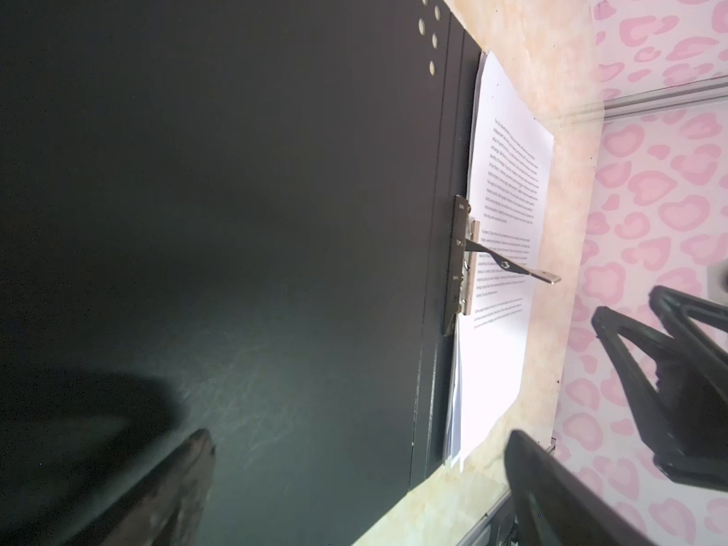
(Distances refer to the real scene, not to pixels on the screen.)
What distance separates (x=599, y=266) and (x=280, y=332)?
0.82 meters

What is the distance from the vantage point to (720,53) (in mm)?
563

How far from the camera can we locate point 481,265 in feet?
0.86

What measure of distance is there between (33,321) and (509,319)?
36.5 centimetres

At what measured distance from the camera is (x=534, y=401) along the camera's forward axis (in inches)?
19.59

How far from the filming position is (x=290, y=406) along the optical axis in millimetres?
133

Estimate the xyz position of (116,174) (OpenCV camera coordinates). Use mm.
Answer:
(-67, -25, 81)

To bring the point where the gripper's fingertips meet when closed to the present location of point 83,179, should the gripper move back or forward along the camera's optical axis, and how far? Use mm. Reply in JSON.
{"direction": "back", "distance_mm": 17}

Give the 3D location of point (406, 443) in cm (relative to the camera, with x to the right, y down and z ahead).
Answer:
(2.9, 10.9, 20.8)

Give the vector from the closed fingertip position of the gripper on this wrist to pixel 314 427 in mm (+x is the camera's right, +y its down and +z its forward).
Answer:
(-21, 17, 50)

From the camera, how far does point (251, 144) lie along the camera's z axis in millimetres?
108

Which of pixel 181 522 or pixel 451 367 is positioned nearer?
pixel 181 522

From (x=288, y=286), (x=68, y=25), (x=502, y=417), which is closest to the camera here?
(x=68, y=25)

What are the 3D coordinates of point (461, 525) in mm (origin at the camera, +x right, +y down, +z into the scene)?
(99, 241, 313)

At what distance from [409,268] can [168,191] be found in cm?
13.0

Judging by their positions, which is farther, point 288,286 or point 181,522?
point 288,286

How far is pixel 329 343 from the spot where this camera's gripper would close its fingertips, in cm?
5.6

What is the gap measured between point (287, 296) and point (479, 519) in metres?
0.38

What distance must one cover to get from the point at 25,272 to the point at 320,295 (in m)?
0.09

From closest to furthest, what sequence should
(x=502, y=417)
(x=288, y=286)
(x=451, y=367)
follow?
1. (x=288, y=286)
2. (x=451, y=367)
3. (x=502, y=417)

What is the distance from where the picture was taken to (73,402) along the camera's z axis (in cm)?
7.9

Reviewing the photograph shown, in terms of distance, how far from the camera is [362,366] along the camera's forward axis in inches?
6.43

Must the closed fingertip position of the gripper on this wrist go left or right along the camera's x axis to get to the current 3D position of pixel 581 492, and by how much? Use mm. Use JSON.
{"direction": "right", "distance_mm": 51}

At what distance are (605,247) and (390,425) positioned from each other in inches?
29.77

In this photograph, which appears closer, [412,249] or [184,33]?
[184,33]

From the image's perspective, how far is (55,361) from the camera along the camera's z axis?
76 millimetres

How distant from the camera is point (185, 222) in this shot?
95mm
